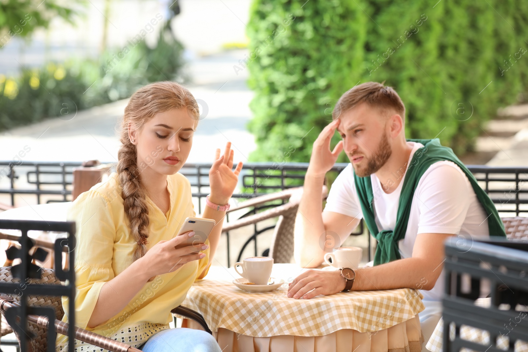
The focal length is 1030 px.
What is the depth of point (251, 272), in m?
4.391
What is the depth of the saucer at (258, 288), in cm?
425.4
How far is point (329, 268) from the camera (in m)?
4.891
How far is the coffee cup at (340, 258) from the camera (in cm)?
478.9
